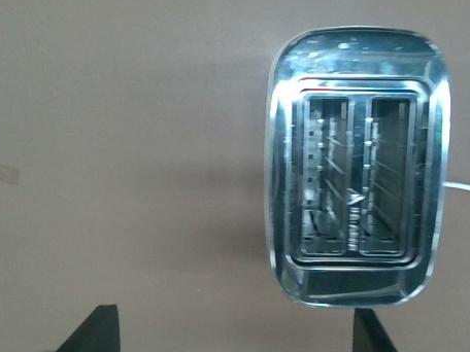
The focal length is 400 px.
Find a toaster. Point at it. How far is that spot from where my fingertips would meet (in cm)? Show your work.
Where the fingertips would meet: pixel (240, 317), depth ≈ 16.4 cm
Toaster: pixel (358, 191), depth ≈ 34.7 cm
Forward = object depth - fingertip depth = 34.7 - 16.4 = 18.3 cm
Right of the fingertips ≈ 9.0 cm
Down from the fingertips ≈ -4.3 cm
Total distance = √(forward² + right² + down²) = √(18.3² + 9.0² + (-4.3)²) = 20.8 cm
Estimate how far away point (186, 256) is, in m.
0.550
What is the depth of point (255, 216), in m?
0.540
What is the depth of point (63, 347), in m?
0.118
